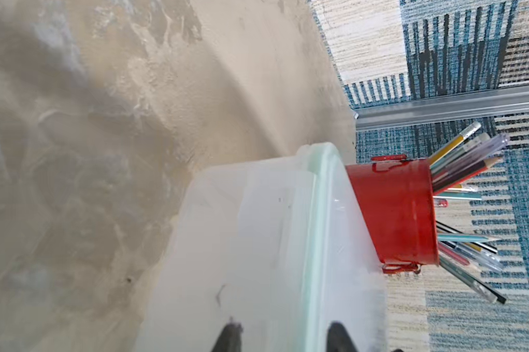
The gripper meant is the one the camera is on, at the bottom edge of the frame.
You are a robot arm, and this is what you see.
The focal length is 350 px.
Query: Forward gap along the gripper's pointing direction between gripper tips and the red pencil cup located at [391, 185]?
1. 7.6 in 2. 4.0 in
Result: 1.
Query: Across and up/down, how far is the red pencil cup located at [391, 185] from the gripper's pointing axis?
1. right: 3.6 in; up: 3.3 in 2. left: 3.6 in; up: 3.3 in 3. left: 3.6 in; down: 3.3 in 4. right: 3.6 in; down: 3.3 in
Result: 4.
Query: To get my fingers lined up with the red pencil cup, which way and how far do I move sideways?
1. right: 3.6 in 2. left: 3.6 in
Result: 1.
